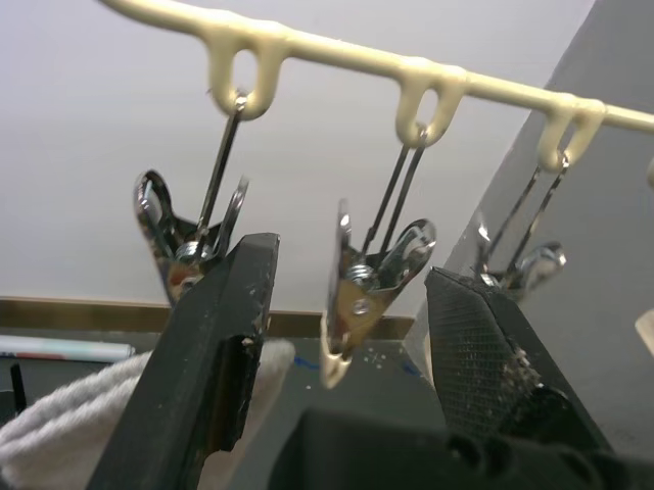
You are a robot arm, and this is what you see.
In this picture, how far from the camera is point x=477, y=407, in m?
0.071 metres.

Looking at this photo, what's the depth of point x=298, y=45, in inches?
5.2 inches.

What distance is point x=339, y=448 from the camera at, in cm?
4.3 centimetres.

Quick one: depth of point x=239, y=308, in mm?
68 millimetres.

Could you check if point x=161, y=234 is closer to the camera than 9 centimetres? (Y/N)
N.

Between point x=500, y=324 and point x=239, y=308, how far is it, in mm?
48 millimetres.

